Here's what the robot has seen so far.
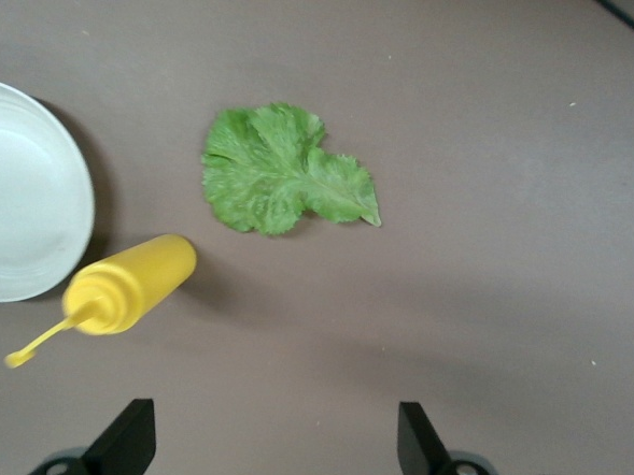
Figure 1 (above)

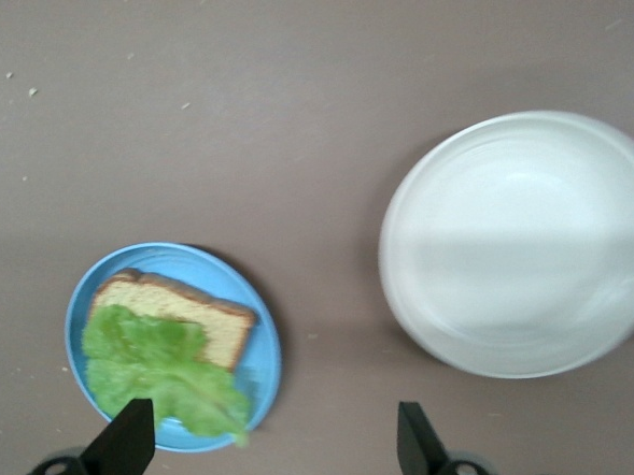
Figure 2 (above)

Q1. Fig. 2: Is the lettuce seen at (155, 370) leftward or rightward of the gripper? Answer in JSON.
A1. {"value": "left"}

